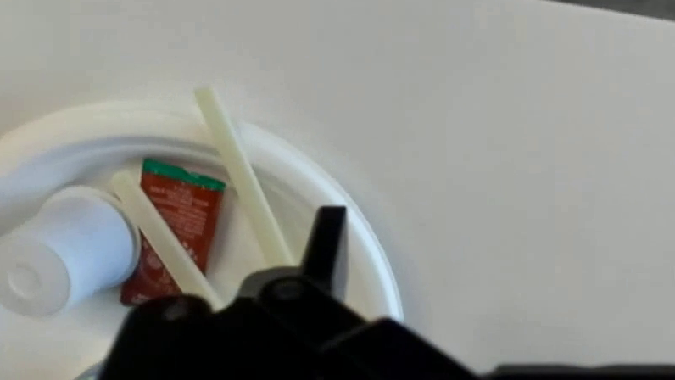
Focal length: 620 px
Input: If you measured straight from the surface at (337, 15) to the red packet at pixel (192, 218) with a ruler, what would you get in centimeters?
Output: Best guess: 11.3 centimeters.
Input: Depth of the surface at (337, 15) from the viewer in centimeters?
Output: It's roughly 27.6 centimeters from the lens.
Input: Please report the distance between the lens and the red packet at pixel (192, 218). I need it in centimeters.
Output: 29.3 centimeters from the camera.
